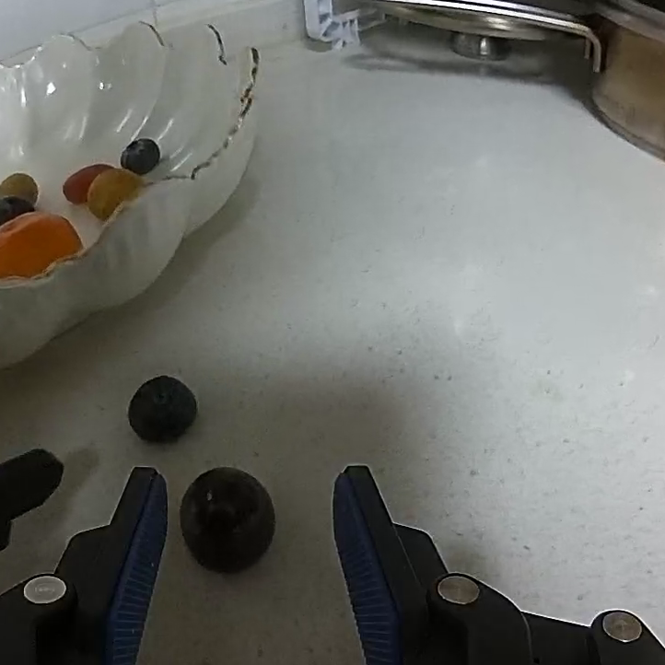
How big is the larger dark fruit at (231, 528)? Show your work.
Real size ≈ 2.8 cm
Opposite edges: (204, 473), (250, 565)
Size in pixels = √((250 - 204)² + (565 - 473)²) = 103 px
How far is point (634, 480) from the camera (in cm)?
14.8
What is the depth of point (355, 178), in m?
0.29
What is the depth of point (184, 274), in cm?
24.7
